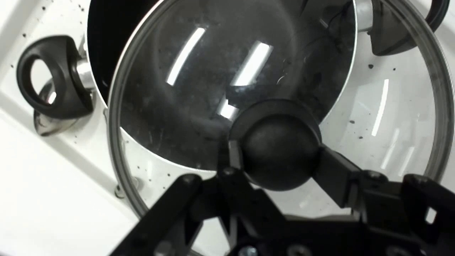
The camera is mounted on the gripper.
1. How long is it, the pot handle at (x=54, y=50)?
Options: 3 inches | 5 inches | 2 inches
3 inches
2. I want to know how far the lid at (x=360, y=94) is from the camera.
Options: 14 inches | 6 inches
14 inches
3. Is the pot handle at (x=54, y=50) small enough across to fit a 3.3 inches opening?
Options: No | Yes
Yes
